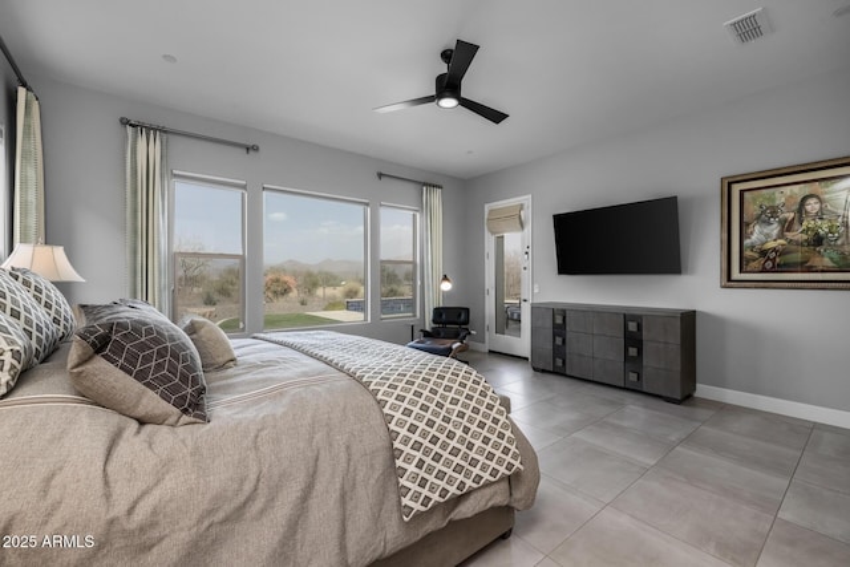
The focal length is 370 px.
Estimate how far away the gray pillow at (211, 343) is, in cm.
185.2
